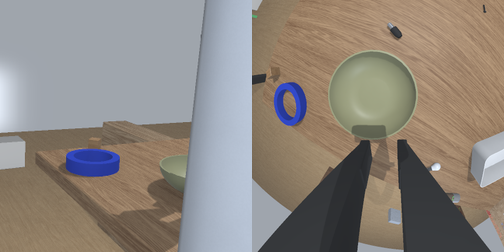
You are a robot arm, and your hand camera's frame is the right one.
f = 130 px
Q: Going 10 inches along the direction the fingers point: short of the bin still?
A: nope
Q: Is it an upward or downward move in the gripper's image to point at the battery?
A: down
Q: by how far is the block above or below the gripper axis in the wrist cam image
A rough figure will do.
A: up by 4 inches
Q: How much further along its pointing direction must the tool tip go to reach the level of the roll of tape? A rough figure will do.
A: around 5 inches
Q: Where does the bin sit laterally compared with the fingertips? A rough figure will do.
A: right by 14 inches
